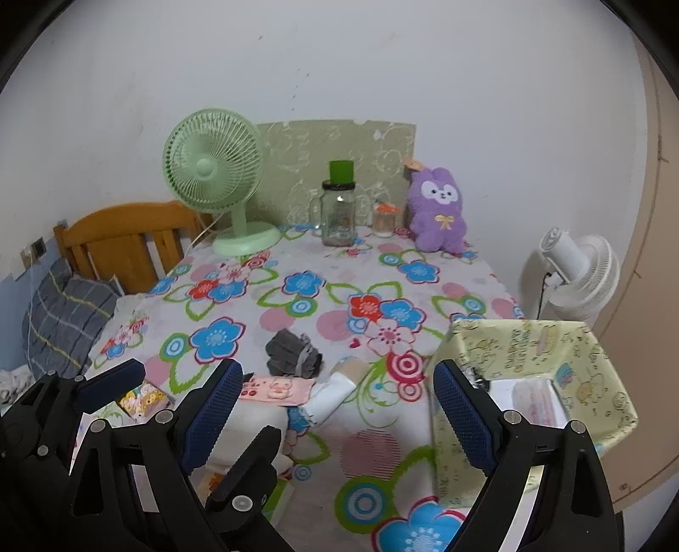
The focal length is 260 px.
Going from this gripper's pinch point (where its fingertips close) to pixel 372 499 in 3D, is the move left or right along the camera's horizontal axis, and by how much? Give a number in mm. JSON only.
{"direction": "right", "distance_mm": 30}

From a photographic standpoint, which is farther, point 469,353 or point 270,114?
point 270,114

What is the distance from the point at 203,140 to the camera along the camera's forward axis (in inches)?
14.46

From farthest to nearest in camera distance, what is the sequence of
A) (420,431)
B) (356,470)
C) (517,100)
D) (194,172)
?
(517,100) > (194,172) > (420,431) > (356,470)

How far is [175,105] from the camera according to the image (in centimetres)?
48.7

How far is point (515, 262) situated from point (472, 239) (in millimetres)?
196

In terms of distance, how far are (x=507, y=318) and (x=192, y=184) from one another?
2.007 ft

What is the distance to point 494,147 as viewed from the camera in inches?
20.78

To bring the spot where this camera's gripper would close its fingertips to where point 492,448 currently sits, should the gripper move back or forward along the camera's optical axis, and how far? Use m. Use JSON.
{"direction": "back", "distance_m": 0.071}

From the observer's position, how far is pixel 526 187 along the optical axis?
57.5cm

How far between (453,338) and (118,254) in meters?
1.071

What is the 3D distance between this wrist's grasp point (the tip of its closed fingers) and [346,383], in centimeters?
14.7

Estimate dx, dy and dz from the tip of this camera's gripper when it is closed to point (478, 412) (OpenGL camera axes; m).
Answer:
(0.046, -0.004, 0.057)

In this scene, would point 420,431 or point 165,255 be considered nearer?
point 420,431

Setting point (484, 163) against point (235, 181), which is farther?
point (484, 163)

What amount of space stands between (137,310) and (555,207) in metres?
1.130

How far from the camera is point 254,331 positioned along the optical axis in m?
0.353

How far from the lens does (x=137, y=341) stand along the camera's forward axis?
0.322 meters

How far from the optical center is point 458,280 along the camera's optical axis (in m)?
0.461

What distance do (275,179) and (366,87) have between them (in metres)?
0.334

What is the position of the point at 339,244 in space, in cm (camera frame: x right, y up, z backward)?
(0.4, 10.2, -56.9)

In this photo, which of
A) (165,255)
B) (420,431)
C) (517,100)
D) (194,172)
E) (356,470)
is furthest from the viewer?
(165,255)

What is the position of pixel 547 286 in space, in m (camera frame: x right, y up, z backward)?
(0.609, 0.013, -0.579)

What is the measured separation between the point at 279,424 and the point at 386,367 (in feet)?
0.475

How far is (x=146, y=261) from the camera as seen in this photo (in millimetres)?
750

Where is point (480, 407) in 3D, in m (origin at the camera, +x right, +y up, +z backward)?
(0.049, -0.040, -0.074)

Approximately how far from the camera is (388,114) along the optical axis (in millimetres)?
520
